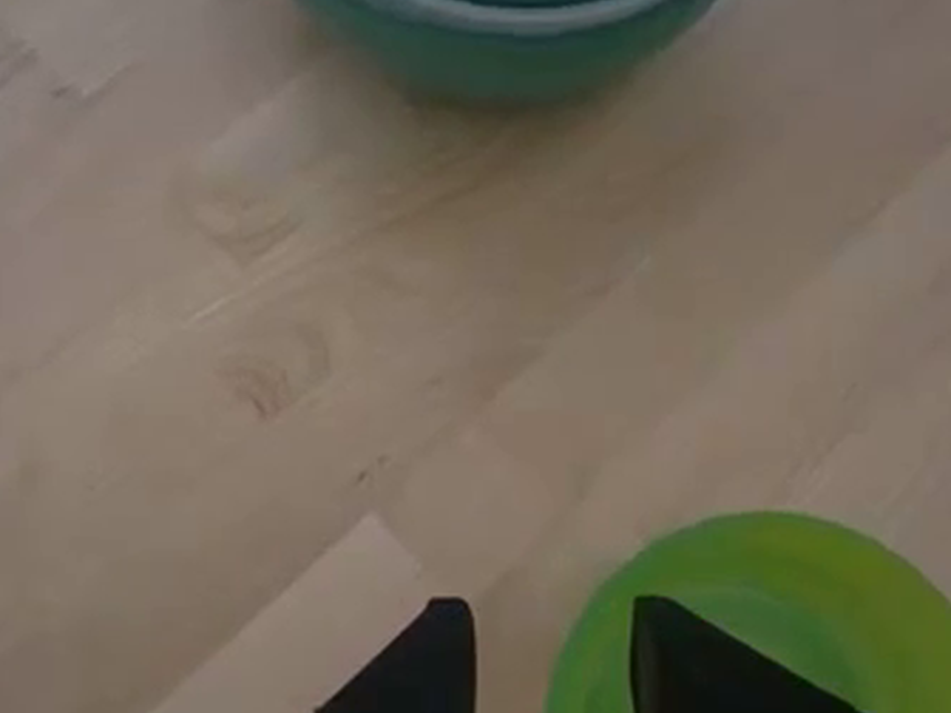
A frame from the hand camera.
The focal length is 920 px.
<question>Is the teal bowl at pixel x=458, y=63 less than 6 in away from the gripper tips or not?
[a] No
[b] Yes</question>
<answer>[a]</answer>
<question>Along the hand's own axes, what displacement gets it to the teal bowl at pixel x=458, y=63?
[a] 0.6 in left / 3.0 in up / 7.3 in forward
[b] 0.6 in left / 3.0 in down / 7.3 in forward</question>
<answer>[a]</answer>
